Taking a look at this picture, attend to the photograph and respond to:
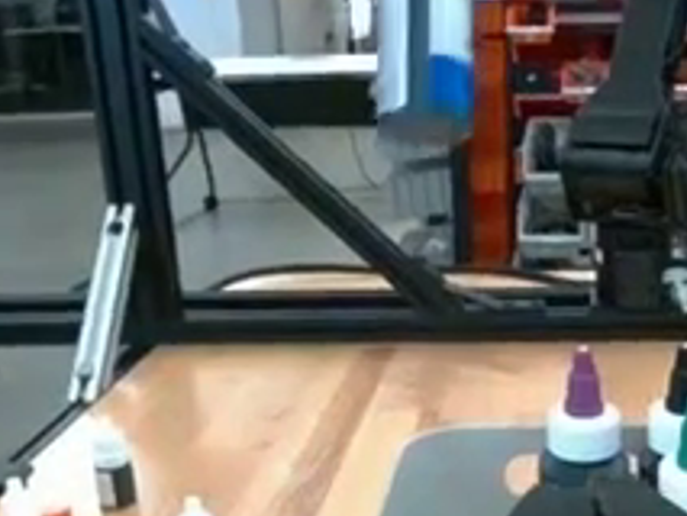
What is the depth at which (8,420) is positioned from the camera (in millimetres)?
2920

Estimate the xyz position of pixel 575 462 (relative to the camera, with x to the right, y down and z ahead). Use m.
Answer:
(0.086, 0.075, 0.373)

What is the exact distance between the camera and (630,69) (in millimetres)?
713

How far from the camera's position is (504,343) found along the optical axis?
0.76m

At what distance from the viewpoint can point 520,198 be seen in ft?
8.39

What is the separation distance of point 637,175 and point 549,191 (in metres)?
1.81

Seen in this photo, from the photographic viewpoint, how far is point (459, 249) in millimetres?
2756

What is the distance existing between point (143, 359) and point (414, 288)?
20.6cm

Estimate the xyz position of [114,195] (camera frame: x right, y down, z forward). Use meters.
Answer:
(-0.160, -0.043, 0.787)

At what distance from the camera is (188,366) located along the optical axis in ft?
2.52

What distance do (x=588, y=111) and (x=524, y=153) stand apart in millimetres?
1816

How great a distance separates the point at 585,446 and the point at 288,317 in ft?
1.47

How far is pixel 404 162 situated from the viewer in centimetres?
291.1

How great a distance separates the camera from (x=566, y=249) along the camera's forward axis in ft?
8.06

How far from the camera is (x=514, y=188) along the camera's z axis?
2563mm

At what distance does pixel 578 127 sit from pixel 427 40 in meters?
0.38

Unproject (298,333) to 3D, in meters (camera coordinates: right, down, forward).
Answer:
(-0.031, 0.058, 0.796)
